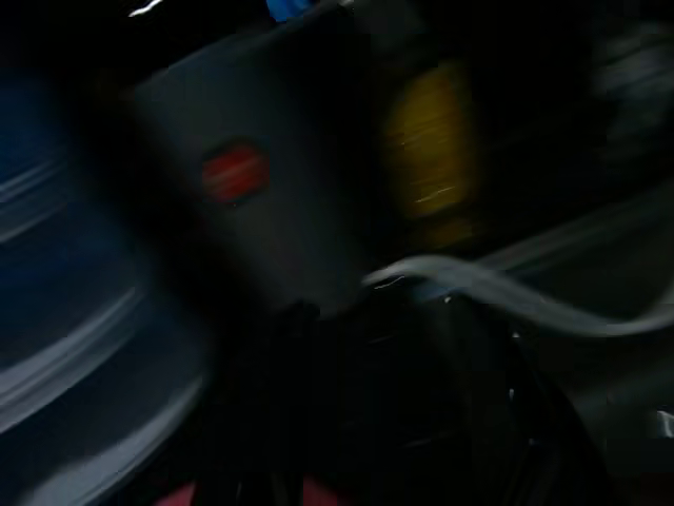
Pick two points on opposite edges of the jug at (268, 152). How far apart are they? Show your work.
Physical size ≈ 21.2 cm
Endpoints: (233, 37), (314, 301)
Size in the image = √((314 − 233)² + (301 − 37)²) = 276 px
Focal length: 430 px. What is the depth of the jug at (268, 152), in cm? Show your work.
Distance = focal length × physical size / size in the image = 430 × 21.2 / 276 = 33.0 cm
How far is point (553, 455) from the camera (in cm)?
6.5
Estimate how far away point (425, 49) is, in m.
0.354
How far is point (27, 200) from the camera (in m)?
0.269
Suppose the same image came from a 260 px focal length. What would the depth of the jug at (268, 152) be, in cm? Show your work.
Distance = focal length × physical size / size in the image = 260 × 21.2 / 276 = 20.0 cm
